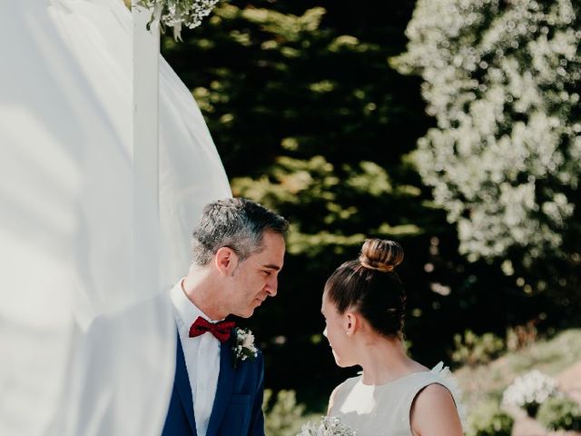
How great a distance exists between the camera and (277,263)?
9.75ft

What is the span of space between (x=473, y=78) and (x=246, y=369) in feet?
26.3

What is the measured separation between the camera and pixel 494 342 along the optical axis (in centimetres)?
1100

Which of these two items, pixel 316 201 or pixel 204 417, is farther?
pixel 316 201

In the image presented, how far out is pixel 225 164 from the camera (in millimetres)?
11164

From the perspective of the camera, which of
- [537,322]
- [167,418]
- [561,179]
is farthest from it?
[537,322]

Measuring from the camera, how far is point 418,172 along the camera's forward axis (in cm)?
1111

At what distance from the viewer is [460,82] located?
10289mm

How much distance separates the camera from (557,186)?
9.49 metres

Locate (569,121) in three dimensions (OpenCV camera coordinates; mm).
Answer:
(2949, -1022, 9305)

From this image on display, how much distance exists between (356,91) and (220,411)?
881cm

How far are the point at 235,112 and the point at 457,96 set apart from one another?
278 centimetres

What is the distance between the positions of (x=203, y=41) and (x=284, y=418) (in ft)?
15.5

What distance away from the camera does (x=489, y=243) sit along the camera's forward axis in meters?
10.2

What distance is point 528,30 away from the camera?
954cm

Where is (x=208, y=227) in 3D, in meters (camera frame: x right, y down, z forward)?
(-0.27, 0.03, 2.89)

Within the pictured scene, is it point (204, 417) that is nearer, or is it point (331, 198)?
point (204, 417)

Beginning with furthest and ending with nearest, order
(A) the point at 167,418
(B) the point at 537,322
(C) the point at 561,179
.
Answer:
(B) the point at 537,322 > (C) the point at 561,179 > (A) the point at 167,418

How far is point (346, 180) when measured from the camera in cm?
1093

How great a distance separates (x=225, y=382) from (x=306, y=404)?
7.82 metres

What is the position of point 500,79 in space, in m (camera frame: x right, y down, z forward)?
(2.35, -1.55, 9.84)

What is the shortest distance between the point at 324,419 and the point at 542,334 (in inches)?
334
